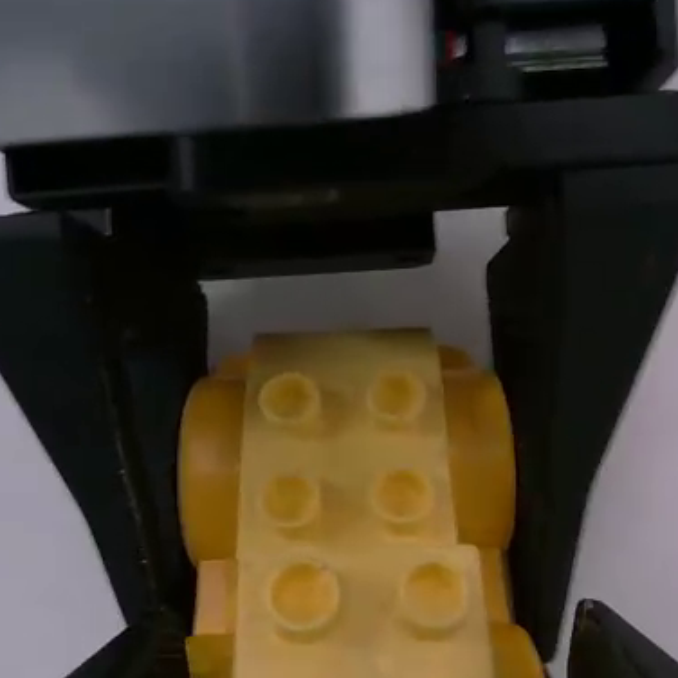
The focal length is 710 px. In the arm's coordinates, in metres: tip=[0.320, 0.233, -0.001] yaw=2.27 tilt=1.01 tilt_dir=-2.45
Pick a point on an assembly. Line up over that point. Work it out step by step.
Assembly: pixel (361, 659)
Where the gripper would land: (377, 644)
Error right in the picture ≈ -0.002 m
Error up in the picture ≈ -0.004 m
Picture right, in the arm's axes = (cos(yaw), sin(yaw)) = (cos(2.27), sin(2.27)) = (-0.644, 0.765)
Picture up, in the arm's axes = (-sin(yaw), cos(yaw)) = (-0.765, -0.644)
Move = error right × picture right + error up × picture up = -0.002 × (-0.644, 0.765) + (-0.004) × (-0.765, -0.644) = (0.004, 0.001) m
Target = tip + move = (0.320, 0.233) + (0.004, 0.001) = (0.324, 0.234) m
Distance to move = √(0.004² + 0.001²) = 0.004 m
Lined up already (within 0.02 m)? 0.004 < 0.02, so yes
